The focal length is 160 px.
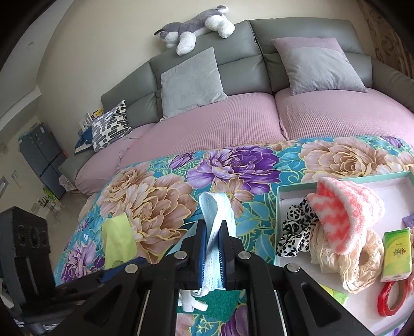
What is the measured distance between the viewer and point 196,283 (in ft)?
0.199

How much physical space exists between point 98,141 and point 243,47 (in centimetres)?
123.2

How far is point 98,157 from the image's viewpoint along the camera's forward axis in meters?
0.974

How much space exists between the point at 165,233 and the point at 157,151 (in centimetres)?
37.2

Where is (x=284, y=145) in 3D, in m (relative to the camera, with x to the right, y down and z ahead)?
(0.168, -0.085, 0.327)

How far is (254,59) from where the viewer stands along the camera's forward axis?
684 millimetres

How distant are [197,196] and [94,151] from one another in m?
1.365

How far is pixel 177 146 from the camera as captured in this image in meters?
0.518

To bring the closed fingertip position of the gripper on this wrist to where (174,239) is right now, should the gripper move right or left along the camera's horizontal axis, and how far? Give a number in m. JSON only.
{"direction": "left", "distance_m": 0.061}

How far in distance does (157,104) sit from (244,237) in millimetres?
1136

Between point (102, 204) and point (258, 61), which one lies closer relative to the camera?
point (102, 204)

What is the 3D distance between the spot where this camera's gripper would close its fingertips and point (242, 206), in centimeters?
13.5

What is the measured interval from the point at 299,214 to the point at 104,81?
2.004m

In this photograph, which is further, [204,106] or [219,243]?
[204,106]

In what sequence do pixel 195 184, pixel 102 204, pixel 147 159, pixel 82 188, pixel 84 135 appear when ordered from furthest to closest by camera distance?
pixel 84 135, pixel 82 188, pixel 147 159, pixel 102 204, pixel 195 184

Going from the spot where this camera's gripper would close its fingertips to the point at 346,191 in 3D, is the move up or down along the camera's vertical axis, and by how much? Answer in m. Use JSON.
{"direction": "up", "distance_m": 0.027}

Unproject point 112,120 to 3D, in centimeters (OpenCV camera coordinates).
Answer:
(-77.8, -49.9, 102.9)

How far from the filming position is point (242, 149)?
14.52 inches

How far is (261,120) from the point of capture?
18.46 inches

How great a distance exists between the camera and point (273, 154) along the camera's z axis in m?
0.313

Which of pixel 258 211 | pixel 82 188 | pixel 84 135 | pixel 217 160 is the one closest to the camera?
pixel 258 211

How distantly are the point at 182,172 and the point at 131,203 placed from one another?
15.5 cm

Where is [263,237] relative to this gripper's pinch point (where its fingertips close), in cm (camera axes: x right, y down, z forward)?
(7.4, 3.9, 7.5)

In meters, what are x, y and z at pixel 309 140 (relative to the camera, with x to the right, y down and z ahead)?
(0.230, -0.097, 0.306)

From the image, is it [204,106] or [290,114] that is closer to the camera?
[290,114]

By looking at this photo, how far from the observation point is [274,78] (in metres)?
0.687

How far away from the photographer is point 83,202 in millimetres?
1970
